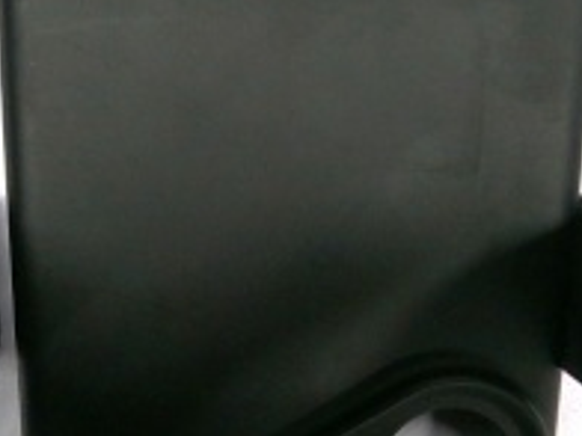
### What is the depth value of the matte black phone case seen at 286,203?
I'd say 3.2 in.

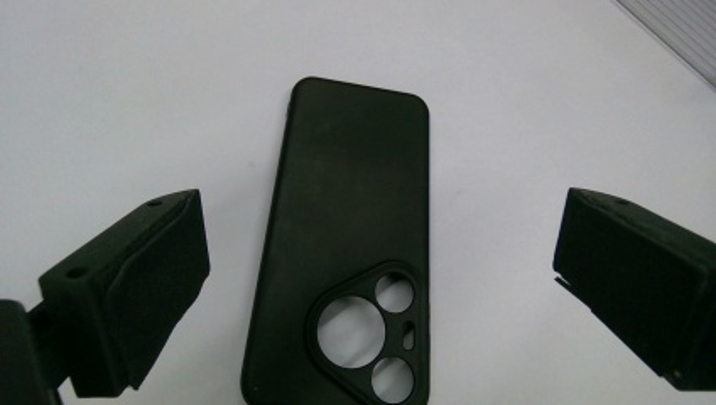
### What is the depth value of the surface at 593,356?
I'd say 7.2 in.

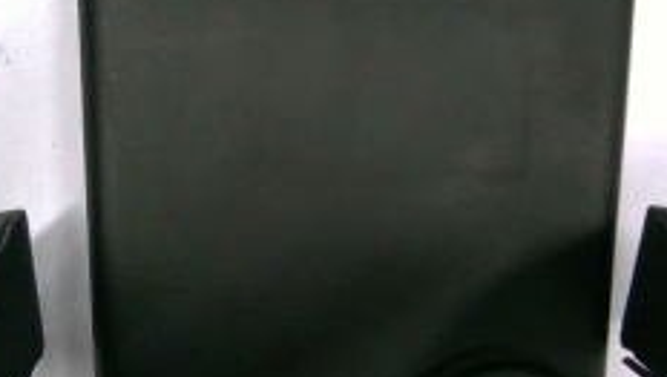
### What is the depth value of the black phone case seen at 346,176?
I'd say 3.5 in.

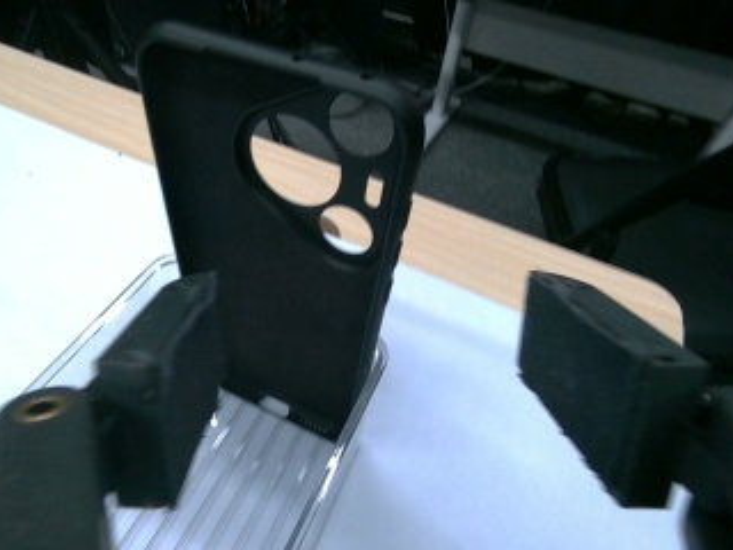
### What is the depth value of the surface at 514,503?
I'd say 8.7 in.

